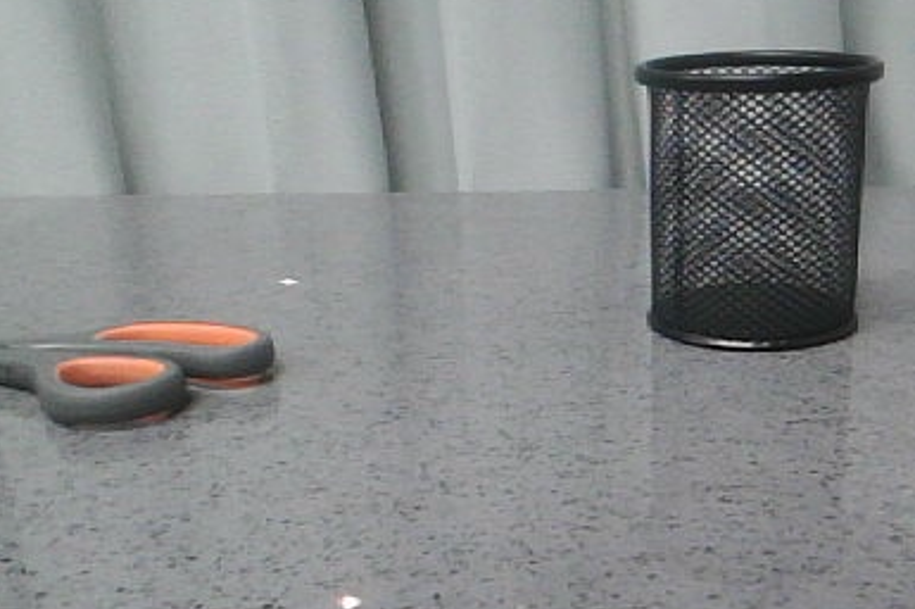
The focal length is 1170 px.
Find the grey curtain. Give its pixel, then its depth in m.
(162, 48), 0.715 m
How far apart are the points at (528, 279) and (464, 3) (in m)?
0.16
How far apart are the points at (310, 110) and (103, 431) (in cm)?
38.0
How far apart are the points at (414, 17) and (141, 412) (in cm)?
43.7
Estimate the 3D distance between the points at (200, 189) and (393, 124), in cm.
12.8
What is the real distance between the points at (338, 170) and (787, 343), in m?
0.39
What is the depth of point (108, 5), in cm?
70.2
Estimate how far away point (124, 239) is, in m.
0.72
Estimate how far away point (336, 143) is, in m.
0.69
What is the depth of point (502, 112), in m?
0.69
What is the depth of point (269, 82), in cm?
68.1
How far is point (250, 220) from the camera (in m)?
0.75
